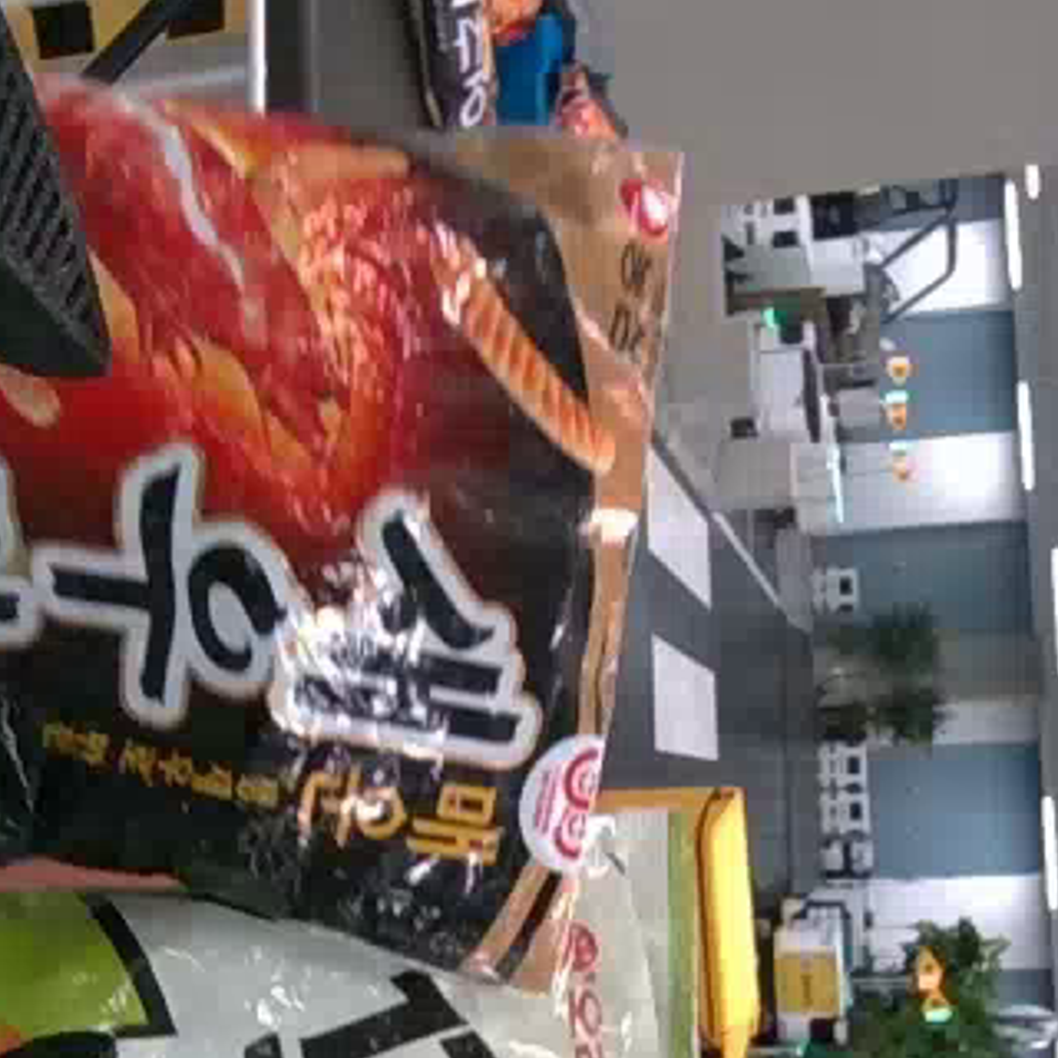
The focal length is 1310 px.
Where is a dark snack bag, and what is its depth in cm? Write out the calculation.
Pixel: (243, 616)
Edge pixels: (37, 854), (131, 100)
Size in pixels = √((131 − 37)² + (854 − 100)²) = 760 px
Physical size ≈ 13.1 cm
Distance = focal length × physical size / size in pixels = 1310 × 13.1 / 760 = 22.6 cm
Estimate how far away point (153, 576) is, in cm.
21.5
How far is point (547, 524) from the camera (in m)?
0.23
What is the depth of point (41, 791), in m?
0.22
